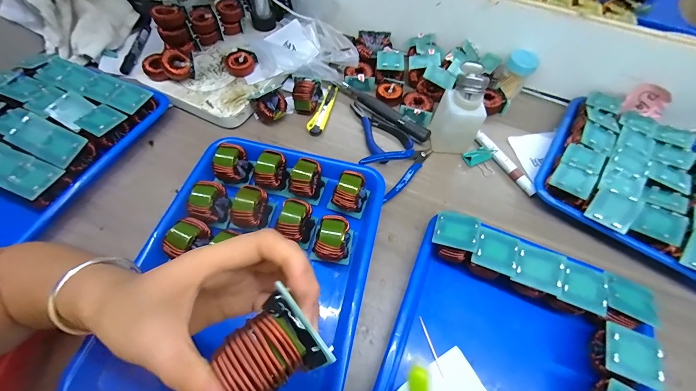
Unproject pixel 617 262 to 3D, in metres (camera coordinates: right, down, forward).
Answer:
(0.347, 0.086, 0.379)

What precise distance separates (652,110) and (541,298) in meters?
0.39

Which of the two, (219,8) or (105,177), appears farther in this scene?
(219,8)

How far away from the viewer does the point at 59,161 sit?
0.36 m

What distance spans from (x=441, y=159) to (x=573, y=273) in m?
0.22

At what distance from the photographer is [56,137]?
0.38 meters

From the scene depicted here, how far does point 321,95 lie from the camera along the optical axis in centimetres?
49.2

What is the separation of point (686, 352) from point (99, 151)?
0.76m

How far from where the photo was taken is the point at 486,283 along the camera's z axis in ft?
1.14

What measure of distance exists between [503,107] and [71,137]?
63.3 centimetres

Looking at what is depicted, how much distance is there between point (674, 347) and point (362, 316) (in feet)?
1.15

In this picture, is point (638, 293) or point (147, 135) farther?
point (147, 135)

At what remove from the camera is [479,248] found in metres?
0.32

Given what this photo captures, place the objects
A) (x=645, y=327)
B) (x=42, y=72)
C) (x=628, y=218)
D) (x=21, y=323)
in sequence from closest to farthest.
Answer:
(x=21, y=323)
(x=645, y=327)
(x=628, y=218)
(x=42, y=72)

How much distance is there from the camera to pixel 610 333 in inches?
11.31

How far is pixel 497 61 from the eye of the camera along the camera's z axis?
1.643 ft

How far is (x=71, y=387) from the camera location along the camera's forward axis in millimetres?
261

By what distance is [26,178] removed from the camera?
0.35 metres

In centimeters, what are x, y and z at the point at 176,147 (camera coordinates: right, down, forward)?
(-26.5, -7.5, 45.5)

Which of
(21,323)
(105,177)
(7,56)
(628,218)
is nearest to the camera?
(21,323)

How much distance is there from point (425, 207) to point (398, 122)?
0.14m

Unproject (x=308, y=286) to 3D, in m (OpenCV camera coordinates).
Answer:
(-0.020, 0.047, 0.153)

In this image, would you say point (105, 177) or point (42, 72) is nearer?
point (105, 177)
